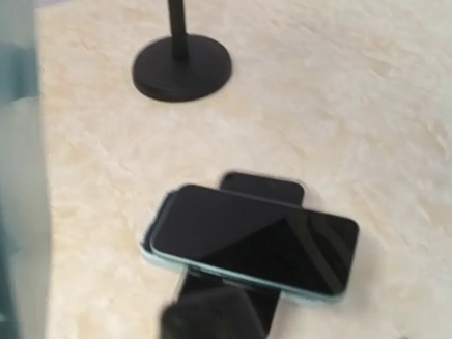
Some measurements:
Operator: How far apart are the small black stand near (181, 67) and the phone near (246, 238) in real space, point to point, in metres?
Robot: 0.245
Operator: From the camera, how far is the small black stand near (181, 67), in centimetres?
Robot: 57.1
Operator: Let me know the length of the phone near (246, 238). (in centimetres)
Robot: 14.5
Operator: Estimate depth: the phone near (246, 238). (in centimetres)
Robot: 38.1
